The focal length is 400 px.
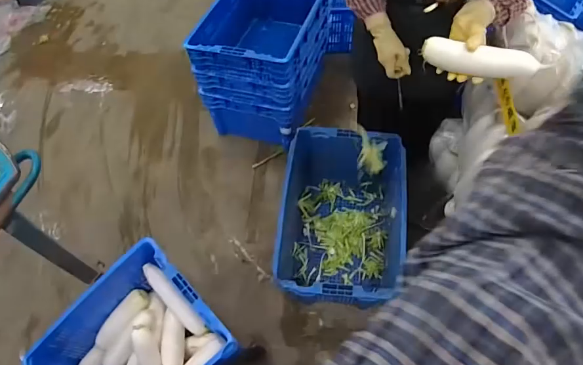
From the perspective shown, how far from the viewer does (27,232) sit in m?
0.98

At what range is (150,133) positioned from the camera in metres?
1.92

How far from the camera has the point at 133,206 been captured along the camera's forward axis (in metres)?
1.72

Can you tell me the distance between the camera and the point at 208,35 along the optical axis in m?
1.50

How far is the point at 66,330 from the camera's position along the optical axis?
3.390 feet

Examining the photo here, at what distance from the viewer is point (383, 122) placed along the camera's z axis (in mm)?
1406

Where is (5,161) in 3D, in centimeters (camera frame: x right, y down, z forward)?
(-69.6, -6.6, 79.4)

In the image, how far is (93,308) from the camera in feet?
3.44

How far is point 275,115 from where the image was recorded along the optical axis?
1604 millimetres

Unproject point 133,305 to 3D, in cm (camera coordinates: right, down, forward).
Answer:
(-50.6, 37.5, 116.2)

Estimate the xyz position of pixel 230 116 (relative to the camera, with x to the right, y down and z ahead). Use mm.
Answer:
(-261, -282, 1702)

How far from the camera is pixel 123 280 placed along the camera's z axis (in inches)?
43.04
